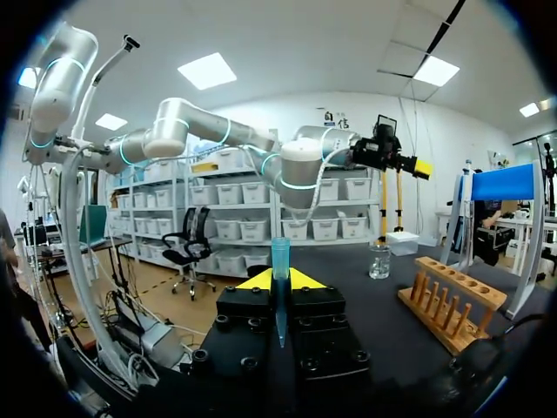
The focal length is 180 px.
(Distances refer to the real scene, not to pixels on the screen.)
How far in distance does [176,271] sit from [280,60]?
3.17 metres

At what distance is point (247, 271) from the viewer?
1834 mm

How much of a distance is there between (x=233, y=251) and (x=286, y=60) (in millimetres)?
2502

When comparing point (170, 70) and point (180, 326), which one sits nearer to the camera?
point (180, 326)

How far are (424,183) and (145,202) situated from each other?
14.328 feet

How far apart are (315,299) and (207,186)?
7.163 ft

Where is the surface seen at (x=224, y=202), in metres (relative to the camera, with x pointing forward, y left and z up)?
(2.090, 0.672, 0.012)

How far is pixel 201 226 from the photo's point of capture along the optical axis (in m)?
1.78

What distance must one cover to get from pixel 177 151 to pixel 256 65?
2046 mm

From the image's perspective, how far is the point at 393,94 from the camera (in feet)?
7.09

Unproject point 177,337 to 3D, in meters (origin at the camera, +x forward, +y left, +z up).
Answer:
(0.693, 0.581, -0.746)

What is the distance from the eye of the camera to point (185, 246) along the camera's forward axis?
1513 millimetres

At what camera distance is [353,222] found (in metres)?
1.84

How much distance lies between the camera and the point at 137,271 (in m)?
2.02

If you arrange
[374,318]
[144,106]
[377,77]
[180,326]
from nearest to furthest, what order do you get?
[374,318], [180,326], [377,77], [144,106]

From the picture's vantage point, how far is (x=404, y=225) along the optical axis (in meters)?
2.18

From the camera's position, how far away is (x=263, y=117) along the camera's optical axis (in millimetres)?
2532

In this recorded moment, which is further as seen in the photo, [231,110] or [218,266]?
[231,110]

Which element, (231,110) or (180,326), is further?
(231,110)

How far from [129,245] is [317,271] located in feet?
11.78

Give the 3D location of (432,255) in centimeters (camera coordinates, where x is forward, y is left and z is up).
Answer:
(47.6, -53.8, -18.7)

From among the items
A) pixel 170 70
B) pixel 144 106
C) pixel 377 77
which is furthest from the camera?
pixel 144 106

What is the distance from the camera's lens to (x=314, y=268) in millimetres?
551
